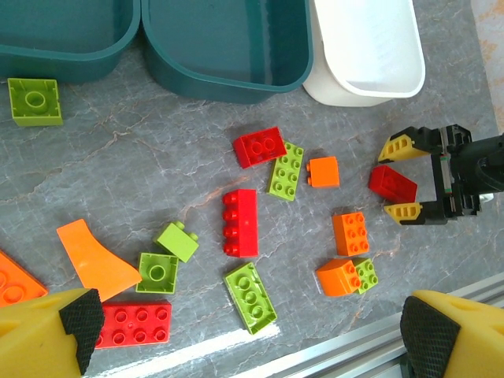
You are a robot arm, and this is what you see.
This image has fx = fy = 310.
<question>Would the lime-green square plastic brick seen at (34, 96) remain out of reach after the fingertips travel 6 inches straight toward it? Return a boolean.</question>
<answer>True</answer>
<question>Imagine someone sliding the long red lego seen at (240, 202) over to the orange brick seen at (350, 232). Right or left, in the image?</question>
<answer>right</answer>
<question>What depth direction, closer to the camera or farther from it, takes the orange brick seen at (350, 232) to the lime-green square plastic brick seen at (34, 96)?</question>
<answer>closer</answer>
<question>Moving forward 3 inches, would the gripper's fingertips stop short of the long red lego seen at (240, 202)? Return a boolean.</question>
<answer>True</answer>
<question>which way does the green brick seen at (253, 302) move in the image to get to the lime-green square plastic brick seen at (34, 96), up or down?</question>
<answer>up</answer>
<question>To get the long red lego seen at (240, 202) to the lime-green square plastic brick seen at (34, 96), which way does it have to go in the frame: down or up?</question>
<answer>up</answer>
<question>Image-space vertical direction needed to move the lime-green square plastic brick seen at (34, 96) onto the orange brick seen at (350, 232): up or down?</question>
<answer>down</answer>
